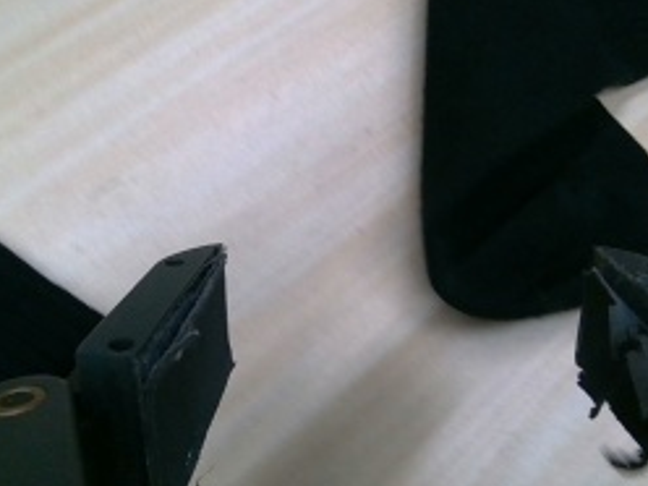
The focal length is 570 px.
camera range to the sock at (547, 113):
157 millimeters.
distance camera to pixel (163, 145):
145 millimeters.
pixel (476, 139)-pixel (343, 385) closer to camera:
Pixel (343, 385).
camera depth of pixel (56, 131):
143 millimeters.
